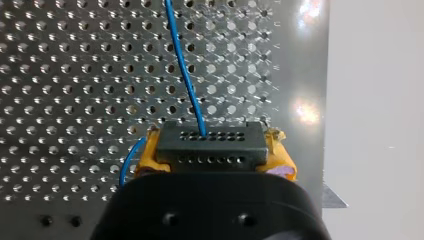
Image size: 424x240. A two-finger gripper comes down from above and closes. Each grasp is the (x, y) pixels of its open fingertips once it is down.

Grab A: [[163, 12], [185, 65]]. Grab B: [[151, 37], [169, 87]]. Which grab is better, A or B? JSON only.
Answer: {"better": "A", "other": "slips"}

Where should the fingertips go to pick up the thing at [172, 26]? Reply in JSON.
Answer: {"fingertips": [[160, 42], [193, 33]]}

